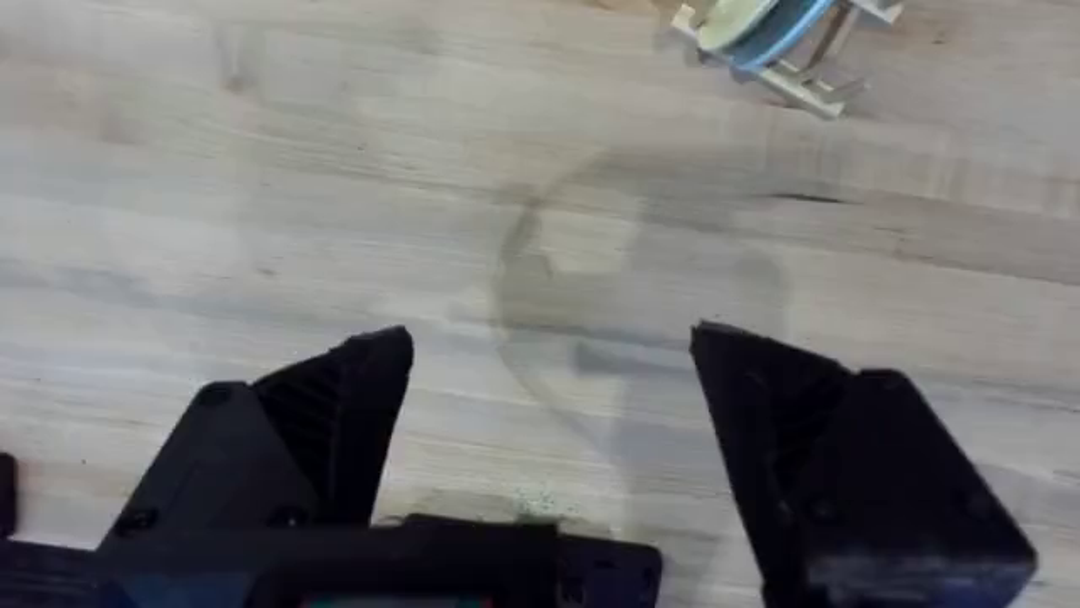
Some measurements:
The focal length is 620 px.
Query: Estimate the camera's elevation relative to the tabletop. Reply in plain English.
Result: The camera is 44.0 centimetres above the tabletop.
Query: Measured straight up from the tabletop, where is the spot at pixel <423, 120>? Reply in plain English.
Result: Relative to the tabletop, the height of the spot at pixel <423, 120> is 0.0 centimetres.
